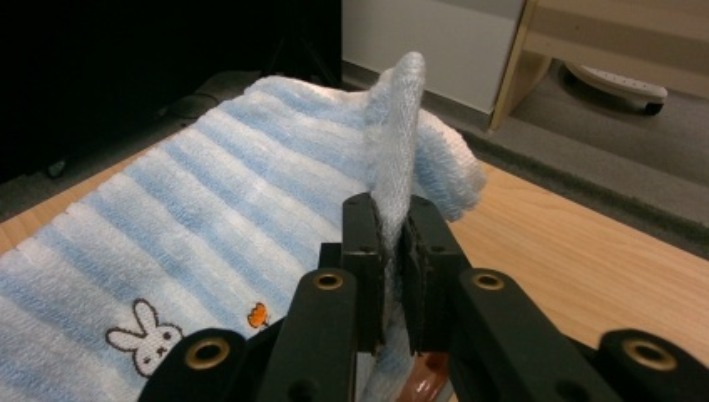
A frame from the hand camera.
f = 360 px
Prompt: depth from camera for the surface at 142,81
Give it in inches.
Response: 47.2 inches

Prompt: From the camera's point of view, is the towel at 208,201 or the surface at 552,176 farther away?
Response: the surface at 552,176

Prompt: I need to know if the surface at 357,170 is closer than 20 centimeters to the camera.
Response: yes

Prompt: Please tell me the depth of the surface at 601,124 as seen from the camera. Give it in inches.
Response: 55.0 inches

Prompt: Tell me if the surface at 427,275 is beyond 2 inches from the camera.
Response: yes

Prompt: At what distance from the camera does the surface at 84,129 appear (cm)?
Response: 119.9 centimeters

